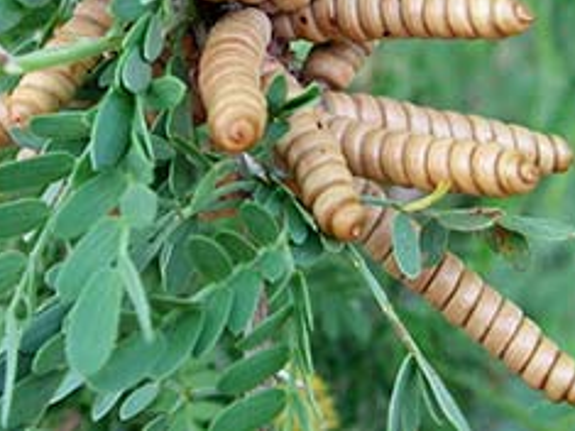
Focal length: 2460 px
<question>depth from camera for the green leaf located at (94, 324)</question>
<answer>Approx. 32.7 cm</answer>
<question>what depth is the coiled brown pod located at (407, 15) at</question>
<answer>Approx. 36.9 cm</answer>
<question>Tell me how far into the scene the spot at pixel (409, 18) sits, measured from the camera.</question>
<answer>Approx. 36.8 cm</answer>
<question>How far does the camera sit from the spot at pixel (404, 140)?</question>
<answer>Approx. 35.9 cm</answer>
<question>I want to know how far the spot at pixel (319, 214) is from the camera.</question>
<answer>Approx. 35.0 cm</answer>
